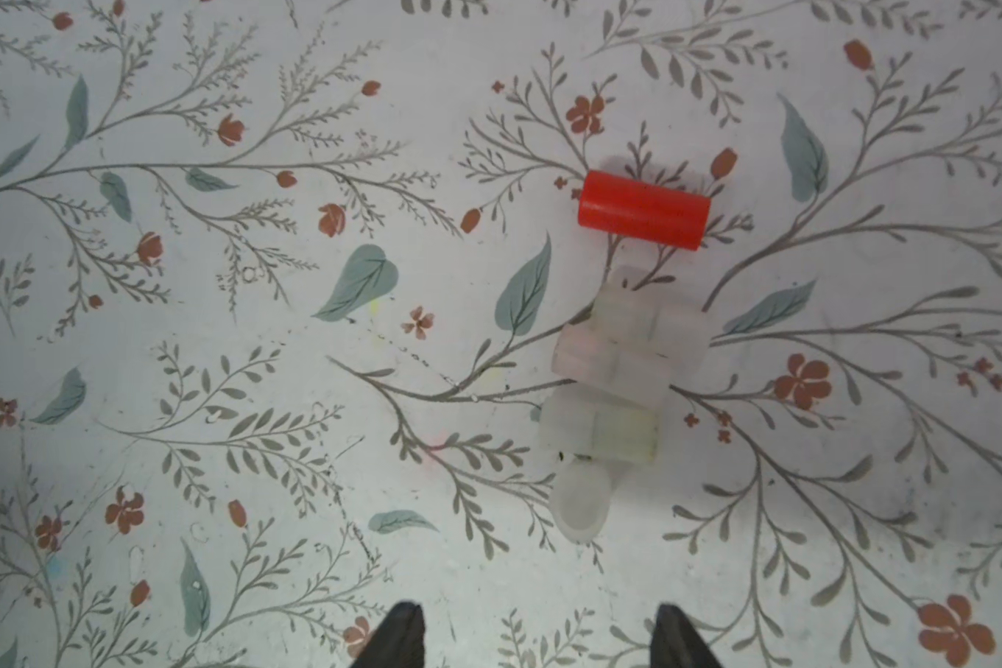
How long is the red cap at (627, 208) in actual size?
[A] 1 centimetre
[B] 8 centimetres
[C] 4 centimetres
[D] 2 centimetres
C
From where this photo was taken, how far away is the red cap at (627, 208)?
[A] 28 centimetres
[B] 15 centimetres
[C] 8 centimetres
B
